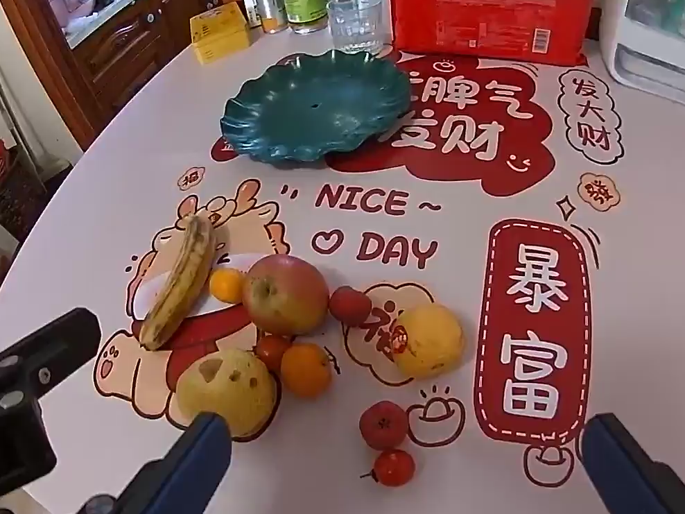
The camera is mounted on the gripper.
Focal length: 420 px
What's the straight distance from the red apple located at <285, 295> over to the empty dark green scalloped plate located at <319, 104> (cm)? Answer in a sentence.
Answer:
Measured point to point, the red apple located at <285, 295> and the empty dark green scalloped plate located at <319, 104> are 31.6 centimetres apart.
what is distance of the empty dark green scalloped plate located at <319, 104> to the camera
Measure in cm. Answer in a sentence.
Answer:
The range from the camera to the empty dark green scalloped plate located at <319, 104> is 50.1 centimetres.
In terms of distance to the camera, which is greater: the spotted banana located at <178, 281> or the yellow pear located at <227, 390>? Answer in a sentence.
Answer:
Ranking the spotted banana located at <178, 281> and the yellow pear located at <227, 390> by depth, the farther comes out as the spotted banana.
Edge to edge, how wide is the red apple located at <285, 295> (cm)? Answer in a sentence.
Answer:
The red apple located at <285, 295> is roughly 6.9 centimetres across.
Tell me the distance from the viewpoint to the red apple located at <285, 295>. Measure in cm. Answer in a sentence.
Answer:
The z-distance from the camera to the red apple located at <285, 295> is 30.3 centimetres.
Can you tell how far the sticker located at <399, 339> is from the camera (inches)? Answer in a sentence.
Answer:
The sticker located at <399, 339> sits 11.6 inches from the camera.
